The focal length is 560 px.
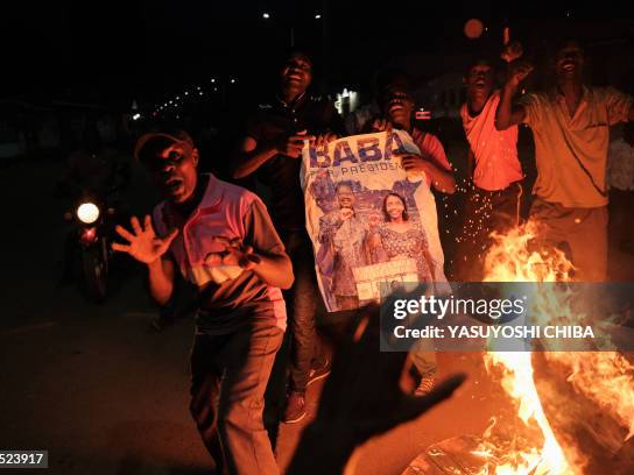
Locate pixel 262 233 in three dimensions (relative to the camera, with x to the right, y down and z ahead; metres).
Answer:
(-0.28, -0.02, 2.87)

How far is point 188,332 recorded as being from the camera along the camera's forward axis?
547cm

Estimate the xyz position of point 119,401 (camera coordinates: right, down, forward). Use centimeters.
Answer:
(-146, 121, 414)

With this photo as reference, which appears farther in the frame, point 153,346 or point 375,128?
point 153,346

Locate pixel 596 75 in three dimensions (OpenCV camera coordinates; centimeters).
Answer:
(1284, -748, 2587)

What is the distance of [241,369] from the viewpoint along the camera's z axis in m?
2.71

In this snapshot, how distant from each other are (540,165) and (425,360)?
182 cm

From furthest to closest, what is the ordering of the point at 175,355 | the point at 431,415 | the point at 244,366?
the point at 175,355 → the point at 431,415 → the point at 244,366

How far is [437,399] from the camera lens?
392cm

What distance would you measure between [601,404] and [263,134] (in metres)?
2.70

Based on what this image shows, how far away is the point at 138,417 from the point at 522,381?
8.43 feet

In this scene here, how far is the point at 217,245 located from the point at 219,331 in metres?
0.45

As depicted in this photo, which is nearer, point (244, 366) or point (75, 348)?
point (244, 366)

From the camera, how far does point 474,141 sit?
5.02m

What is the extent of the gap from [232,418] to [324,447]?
1142 millimetres

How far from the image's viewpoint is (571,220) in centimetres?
435

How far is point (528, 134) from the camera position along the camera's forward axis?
72.0 feet

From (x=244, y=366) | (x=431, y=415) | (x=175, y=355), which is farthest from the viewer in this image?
(x=175, y=355)

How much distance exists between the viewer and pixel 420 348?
13.0ft

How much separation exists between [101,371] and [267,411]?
161 centimetres

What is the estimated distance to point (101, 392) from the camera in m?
4.28

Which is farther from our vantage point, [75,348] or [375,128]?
[75,348]

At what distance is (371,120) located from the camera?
13.0ft
